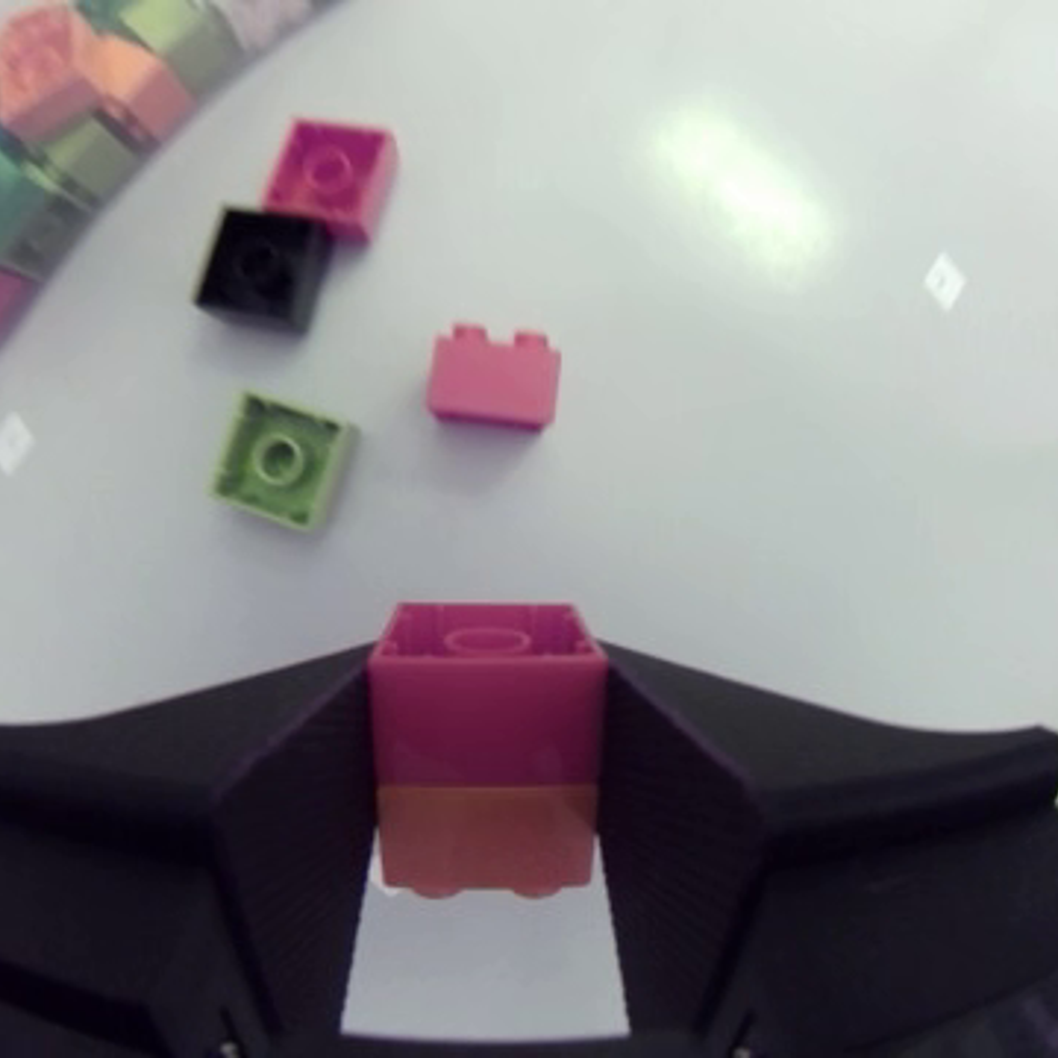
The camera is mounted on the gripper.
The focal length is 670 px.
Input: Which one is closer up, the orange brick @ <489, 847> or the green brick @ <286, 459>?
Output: the orange brick
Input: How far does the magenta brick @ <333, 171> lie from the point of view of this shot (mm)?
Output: 180 mm
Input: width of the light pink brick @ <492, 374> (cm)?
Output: 2.1 cm
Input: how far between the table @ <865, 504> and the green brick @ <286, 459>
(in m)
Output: 0.182 m
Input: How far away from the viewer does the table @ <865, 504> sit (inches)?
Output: 7.6 in
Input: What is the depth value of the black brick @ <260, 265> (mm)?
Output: 180 mm
